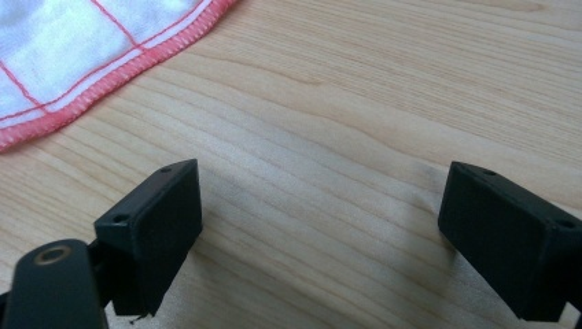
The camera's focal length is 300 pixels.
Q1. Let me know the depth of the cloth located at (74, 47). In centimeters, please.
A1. 12.9

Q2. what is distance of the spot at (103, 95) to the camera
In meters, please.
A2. 0.125

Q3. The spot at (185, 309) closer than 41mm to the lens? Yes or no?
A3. No.

